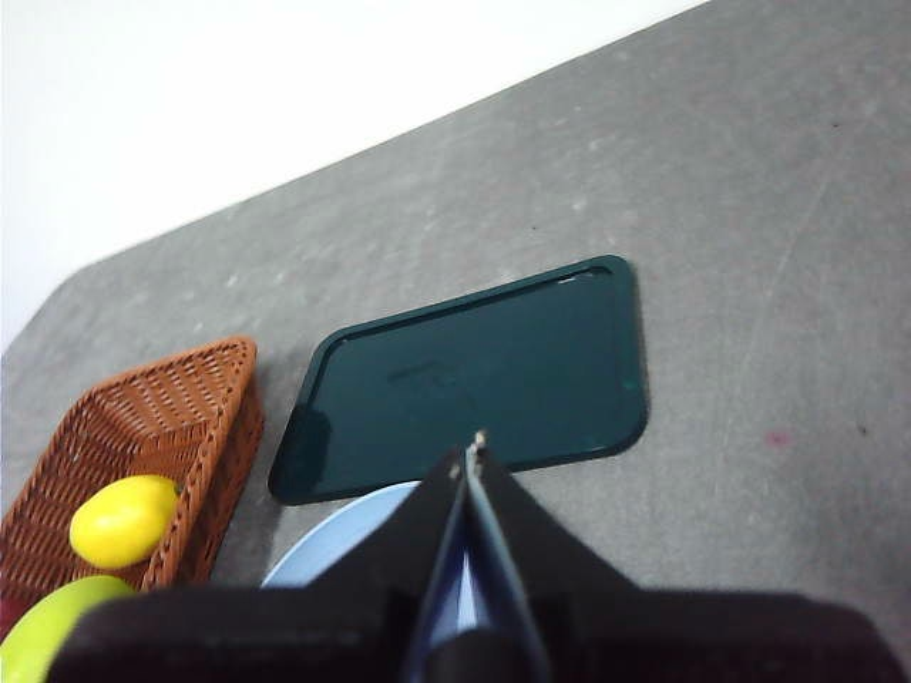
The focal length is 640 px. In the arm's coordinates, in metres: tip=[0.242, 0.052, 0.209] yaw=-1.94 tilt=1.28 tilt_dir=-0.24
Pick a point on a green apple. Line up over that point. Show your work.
Green apple: pixel (30, 648)
Going straight down, the gripper lands: below the image
Error right in the image ≈ -0.303 m
Error up in the image ≈ 0.069 m
Image right, in the arm's axes = (cos(yaw), sin(yaw)) = (cos(-1.94), sin(-1.94)) = (-0.361, -0.933)
Image up, in the arm's axes = (-sin(yaw), cos(yaw)) = (0.933, -0.361)
Move = error right · image right + error up · image up = -0.303 · (-0.361, -0.933) + 0.069 · (0.933, -0.361) = (0.174, 0.258) m
Goal = tip + move = (0.242, 0.052) + (0.174, 0.258) = (0.416, 0.310) m
Distance to move = √(0.174² + 0.258²) = 0.311 m
Lined up before moving (within 0.02 m)? 0.311 ≥ 0.02, so no
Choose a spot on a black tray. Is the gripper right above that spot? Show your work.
Black tray: pixel (530, 362)
Going straight down, the gripper lands: below the image
Error right in the image ≈ -0.030 m
Error up in the image ≈ 0.227 m
Image right, in the arm's axes = (cos(yaw), sin(yaw)) = (cos(-1.94), sin(-1.94)) = (-0.361, -0.933)
Image up, in the arm's axes = (-sin(yaw), cos(yaw)) = (0.933, -0.361)
Move = error right · image right + error up · image up = -0.030 · (-0.361, -0.933) + 0.227 · (0.933, -0.361) = (0.223, -0.054) m
Goal = tip + move = (0.242, 0.052) + (0.223, -0.054) = (0.465, -0.002) m
Distance to move = √(0.223² + (-0.054)²) = 0.229 m
Lined up (within 0.02 m)? 0.229 ≥ 0.02, so no
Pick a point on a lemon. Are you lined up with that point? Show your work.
Lemon: pixel (118, 525)
Going straight down, the gripper lands: below the image
Error right in the image ≈ -0.313 m
Error up in the image ≈ 0.164 m
Image right, in the arm's axes = (cos(yaw), sin(yaw)) = (cos(-1.94), sin(-1.94)) = (-0.361, -0.933)
Image up, in the arm's axes = (-sin(yaw), cos(yaw)) = (0.933, -0.361)
Move = error right · image right + error up · image up = -0.313 · (-0.361, -0.933) + 0.164 · (0.933, -0.361) = (0.266, 0.233) m
Goal = tip + move = (0.242, 0.052) + (0.266, 0.233) = (0.508, 0.285) m
Distance to move = √(0.266² + 0.233²) = 0.354 m
Lined up (within 0.02 m)? 0.354 ≥ 0.02, so no
